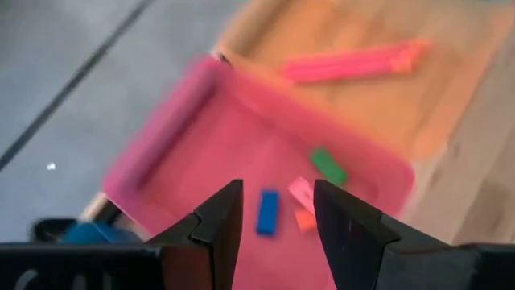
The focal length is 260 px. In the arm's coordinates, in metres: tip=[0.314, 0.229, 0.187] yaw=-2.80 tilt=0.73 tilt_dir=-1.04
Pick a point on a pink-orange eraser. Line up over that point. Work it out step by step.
Pink-orange eraser: at (306, 221)
Where the gripper would land: (298, 226)
Error right in the picture ≈ 0.009 m
Error up in the picture ≈ 0.005 m
Picture right, in the arm's axes = (cos(yaw), sin(yaw)) = (cos(-2.80), sin(-2.80)) = (-0.942, -0.335)
Picture up, in the arm's axes = (-sin(yaw), cos(yaw)) = (0.335, -0.942)
Move = error right × picture right + error up × picture up = 0.009 × (-0.942, -0.335) + 0.005 × (0.335, -0.942) = (-0.007, -0.008) m
Goal = tip + move = (0.314, 0.229) + (-0.007, -0.008) = (0.307, 0.221) m
Distance to move = √((-0.007)² + (-0.008)²) = 0.011 m
Lined up before the move (within 0.02 m)? 0.011 < 0.02, so yes
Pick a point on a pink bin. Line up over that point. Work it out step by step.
Pink bin: at (229, 131)
Where the gripper would land: (298, 226)
Error right in the picture ≈ -0.080 m
Error up in the picture ≈ 0.118 m
Picture right, in the arm's axes = (cos(yaw), sin(yaw)) = (cos(-2.80), sin(-2.80)) = (-0.942, -0.335)
Picture up, in the arm's axes = (-sin(yaw), cos(yaw)) = (0.335, -0.942)
Move = error right × picture right + error up × picture up = -0.080 × (-0.942, -0.335) + 0.118 × (0.335, -0.942) = (0.115, -0.084) m
Goal = tip + move = (0.314, 0.229) + (0.115, -0.084) = (0.429, 0.145) m
Distance to move = √(0.115² + (-0.084)²) = 0.142 m
Lined up before the move (within 0.02 m)? 0.142 ≥ 0.02, so no
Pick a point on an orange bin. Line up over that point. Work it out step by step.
Orange bin: at (403, 109)
Where the gripper would land: (298, 226)
Error right in the picture ≈ 0.130 m
Error up in the picture ≈ 0.130 m
Picture right, in the arm's axes = (cos(yaw), sin(yaw)) = (cos(-2.80), sin(-2.80)) = (-0.942, -0.335)
Picture up, in the arm's axes = (-sin(yaw), cos(yaw)) = (0.335, -0.942)
Move = error right × picture right + error up × picture up = 0.130 × (-0.942, -0.335) + 0.130 × (0.335, -0.942) = (-0.079, -0.166) m
Goal = tip + move = (0.314, 0.229) + (-0.079, -0.166) = (0.235, 0.063) m
Distance to move = √((-0.079)² + (-0.166)²) = 0.184 m
Lined up before the move (within 0.02 m)? 0.184 ≥ 0.02, so no
